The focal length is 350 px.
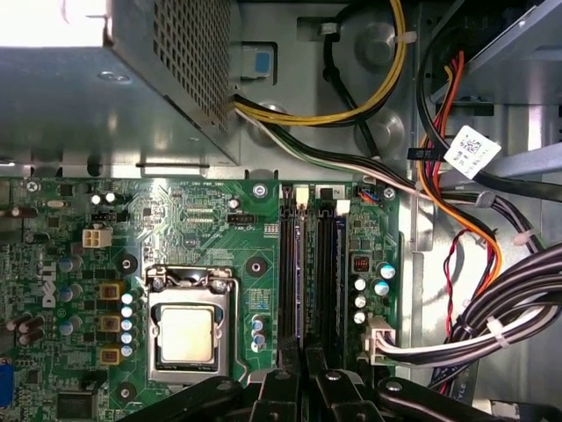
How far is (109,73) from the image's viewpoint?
0.068 m

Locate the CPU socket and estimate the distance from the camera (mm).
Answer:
(186, 334), 193 mm

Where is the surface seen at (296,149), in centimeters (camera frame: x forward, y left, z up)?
(19.2, -0.9, 3.6)

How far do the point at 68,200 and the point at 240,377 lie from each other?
0.141 metres

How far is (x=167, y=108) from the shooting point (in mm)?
92

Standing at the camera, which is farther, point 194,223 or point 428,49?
point 194,223

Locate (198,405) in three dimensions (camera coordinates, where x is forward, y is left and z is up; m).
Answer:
(0.091, 0.021, -0.050)

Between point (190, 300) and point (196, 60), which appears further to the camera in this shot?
point (190, 300)

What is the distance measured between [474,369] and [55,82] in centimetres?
17.1

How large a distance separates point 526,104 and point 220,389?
21.9 cm

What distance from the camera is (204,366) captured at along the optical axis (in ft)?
0.636

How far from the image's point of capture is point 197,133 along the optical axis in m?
0.122

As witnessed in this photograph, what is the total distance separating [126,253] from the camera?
199 mm

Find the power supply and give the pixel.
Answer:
(115, 98)

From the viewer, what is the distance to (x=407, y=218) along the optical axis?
0.665 feet

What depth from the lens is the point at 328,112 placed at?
0.206 m

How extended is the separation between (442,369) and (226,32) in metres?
0.176

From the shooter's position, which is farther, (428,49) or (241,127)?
(241,127)

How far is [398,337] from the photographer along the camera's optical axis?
19.8 cm
